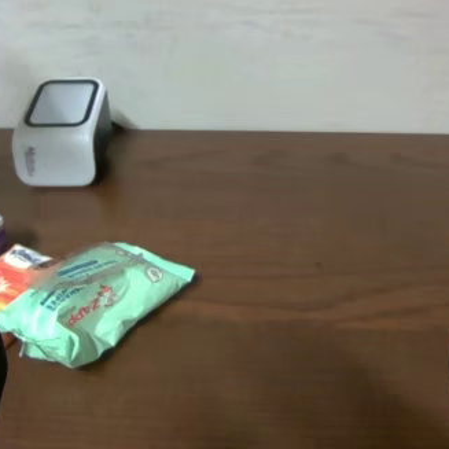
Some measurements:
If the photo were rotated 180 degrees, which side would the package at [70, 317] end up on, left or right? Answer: right
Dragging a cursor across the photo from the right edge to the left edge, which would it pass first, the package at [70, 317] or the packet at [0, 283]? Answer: the package
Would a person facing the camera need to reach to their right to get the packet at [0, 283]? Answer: yes
